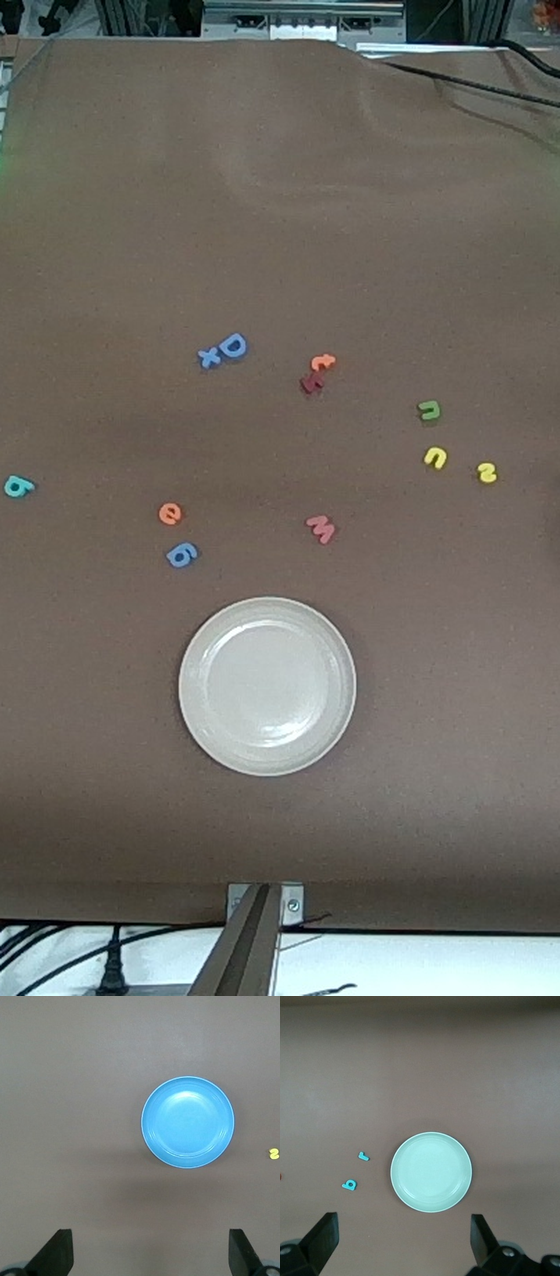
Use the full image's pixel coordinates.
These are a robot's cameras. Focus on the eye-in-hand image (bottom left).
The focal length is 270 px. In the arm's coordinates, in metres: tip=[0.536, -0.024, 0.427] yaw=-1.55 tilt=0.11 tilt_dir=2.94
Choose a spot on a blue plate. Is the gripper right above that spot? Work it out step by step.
Blue plate: pixel (188, 1122)
Where the gripper would land: (168, 1126)
Error right in the image ≈ 0.045 m
Error up in the image ≈ 0.007 m
Image right, in the arm's axes = (cos(yaw), sin(yaw)) = (cos(-1.55), sin(-1.55)) = (0.021, -1.000)
Image up, in the arm's axes = (-sin(yaw), cos(yaw)) = (1.000, 0.021)
Move = error right × image right + error up × image up = 0.045 × (0.021, -1.000) + 0.007 × (1.000, 0.021) = (0.008, -0.045) m
Goal = tip + move = (0.536, -0.024) + (0.008, -0.045) = (0.544, -0.069) m
Length of the move = √(0.008² + (-0.045)²) = 0.046 m
Lined up (within 0.02 m)? 0.046 ≥ 0.02, so no
